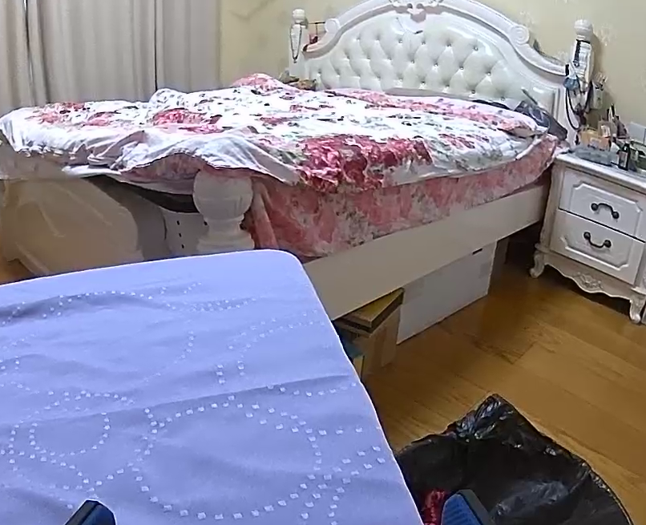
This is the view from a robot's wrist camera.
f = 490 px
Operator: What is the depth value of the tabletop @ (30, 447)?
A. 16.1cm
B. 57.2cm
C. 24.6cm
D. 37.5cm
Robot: C
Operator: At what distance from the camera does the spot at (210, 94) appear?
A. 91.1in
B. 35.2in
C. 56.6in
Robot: A
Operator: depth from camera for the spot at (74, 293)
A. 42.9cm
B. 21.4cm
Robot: A
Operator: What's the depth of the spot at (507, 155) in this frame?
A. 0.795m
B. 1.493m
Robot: B
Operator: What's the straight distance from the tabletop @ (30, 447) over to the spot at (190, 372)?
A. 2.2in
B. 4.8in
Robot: B
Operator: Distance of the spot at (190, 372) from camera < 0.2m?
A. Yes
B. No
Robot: B
